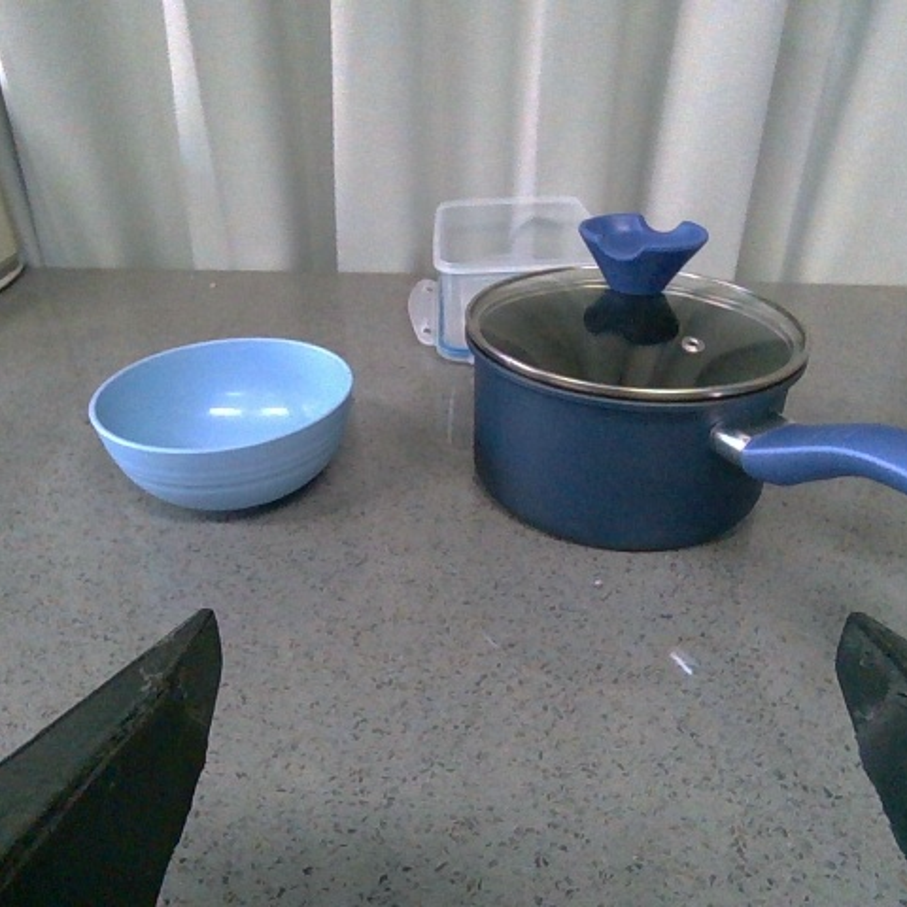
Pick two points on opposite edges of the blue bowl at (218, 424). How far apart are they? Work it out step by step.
True size ≈ 12.2 cm
Opposite edges: (93, 424), (344, 424)
Size in the image = 344 - 93 = 251 px
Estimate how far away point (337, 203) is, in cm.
72.4
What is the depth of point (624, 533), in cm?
36.0
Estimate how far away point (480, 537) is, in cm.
37.8
